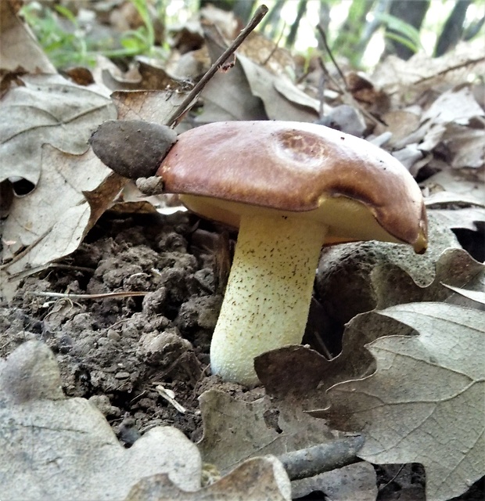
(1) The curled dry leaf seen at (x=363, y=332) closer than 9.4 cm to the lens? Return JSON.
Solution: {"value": false}
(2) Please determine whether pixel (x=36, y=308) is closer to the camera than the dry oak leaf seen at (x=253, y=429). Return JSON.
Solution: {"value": false}
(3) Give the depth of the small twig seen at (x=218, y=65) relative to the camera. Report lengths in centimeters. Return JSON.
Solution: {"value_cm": 24.4}
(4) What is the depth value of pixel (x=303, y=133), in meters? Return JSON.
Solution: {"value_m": 0.216}
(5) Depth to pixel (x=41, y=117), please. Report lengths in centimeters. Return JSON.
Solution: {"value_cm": 32.4}
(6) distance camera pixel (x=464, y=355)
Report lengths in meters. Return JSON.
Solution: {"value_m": 0.211}
